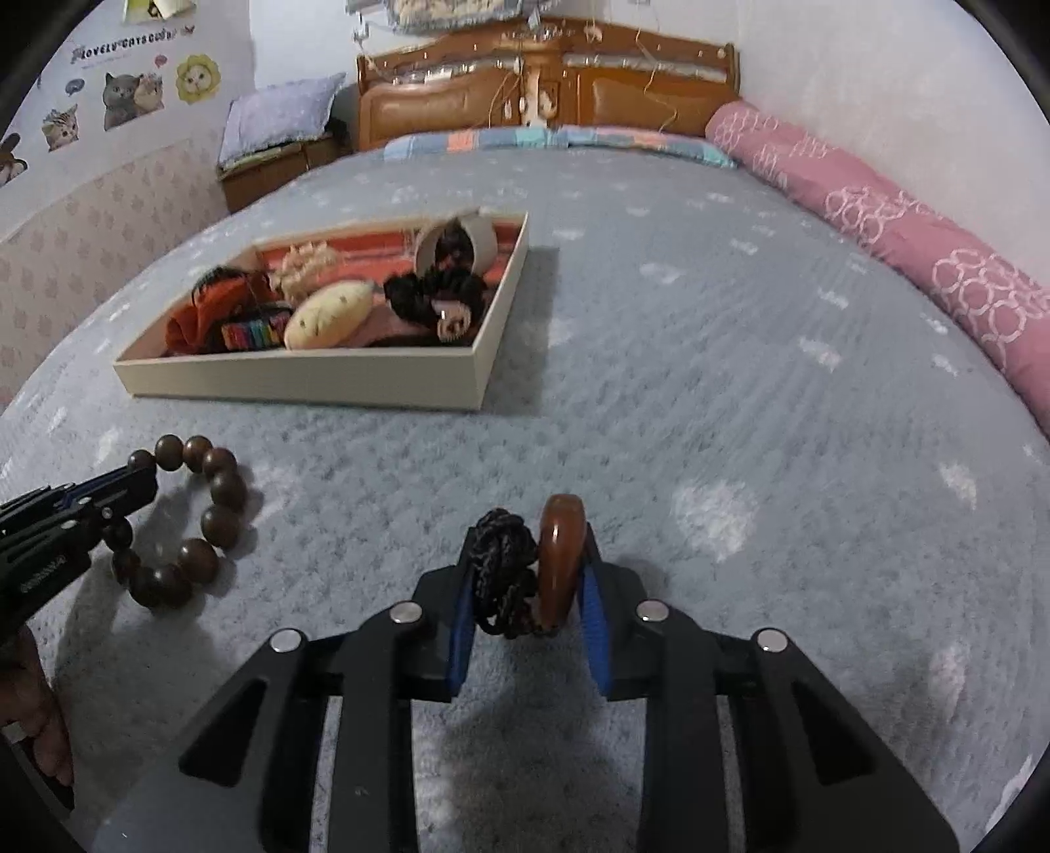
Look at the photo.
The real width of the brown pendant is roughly 0.4 inches.
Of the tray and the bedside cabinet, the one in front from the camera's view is the tray.
